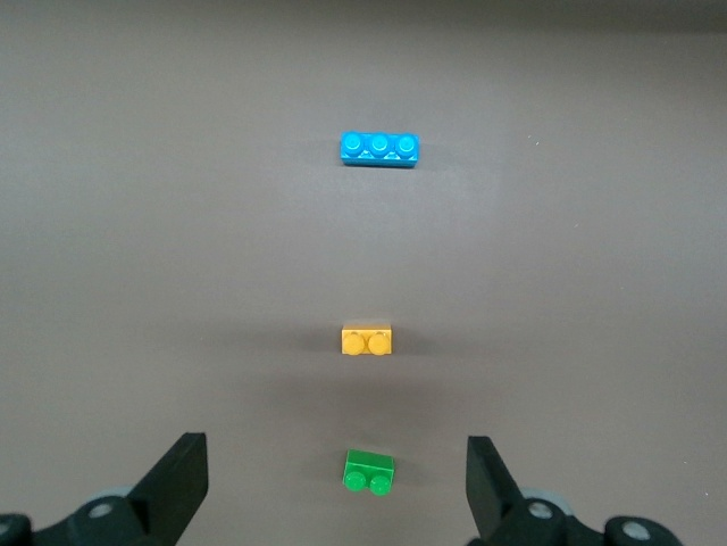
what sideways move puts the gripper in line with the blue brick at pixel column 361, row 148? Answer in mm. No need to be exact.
3 millimetres to the right.
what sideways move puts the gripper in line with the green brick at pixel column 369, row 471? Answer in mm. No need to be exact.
13 millimetres to the right.
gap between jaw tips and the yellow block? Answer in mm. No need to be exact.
377 millimetres.
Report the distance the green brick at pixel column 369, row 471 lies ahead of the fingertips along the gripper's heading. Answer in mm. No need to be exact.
378 millimetres.
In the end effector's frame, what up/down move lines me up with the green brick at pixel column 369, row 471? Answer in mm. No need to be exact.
219 millimetres down.
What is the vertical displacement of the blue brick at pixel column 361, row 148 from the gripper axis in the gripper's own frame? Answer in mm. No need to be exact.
184 millimetres up.
